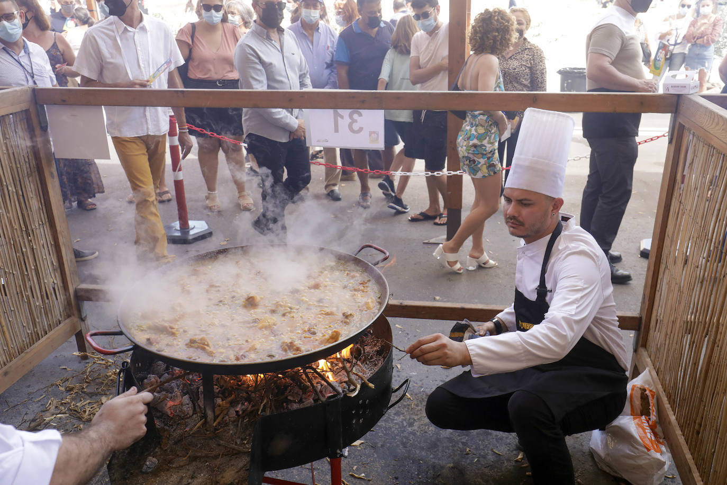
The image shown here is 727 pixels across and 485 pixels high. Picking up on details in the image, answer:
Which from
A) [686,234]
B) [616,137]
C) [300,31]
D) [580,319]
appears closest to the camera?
[580,319]

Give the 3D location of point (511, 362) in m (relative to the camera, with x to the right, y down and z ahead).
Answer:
(0.61, 0.49, 2.24)

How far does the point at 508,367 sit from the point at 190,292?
1.74 metres

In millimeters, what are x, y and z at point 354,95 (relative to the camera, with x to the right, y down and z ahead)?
(-54, -903, 3352)

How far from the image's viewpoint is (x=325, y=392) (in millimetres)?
2570

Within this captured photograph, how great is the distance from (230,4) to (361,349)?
22.0 feet

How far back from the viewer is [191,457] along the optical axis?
7.35ft

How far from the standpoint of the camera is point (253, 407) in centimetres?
247

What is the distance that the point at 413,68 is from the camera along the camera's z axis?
585 centimetres

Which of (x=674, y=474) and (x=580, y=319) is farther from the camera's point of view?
(x=674, y=474)

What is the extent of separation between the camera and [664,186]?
3150 mm

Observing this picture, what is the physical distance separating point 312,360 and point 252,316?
664 mm

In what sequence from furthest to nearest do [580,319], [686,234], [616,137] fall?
[616,137], [686,234], [580,319]

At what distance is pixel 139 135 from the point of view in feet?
15.8

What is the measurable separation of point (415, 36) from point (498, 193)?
7.26 feet

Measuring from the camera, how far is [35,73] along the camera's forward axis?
5.26 metres

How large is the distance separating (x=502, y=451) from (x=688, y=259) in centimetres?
142

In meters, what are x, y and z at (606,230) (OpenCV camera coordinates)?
(2.11, -0.10, 4.75)

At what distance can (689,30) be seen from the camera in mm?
10617

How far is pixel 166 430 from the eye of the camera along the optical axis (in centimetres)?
237

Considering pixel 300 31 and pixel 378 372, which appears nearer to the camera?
pixel 378 372

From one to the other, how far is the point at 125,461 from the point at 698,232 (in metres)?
2.81
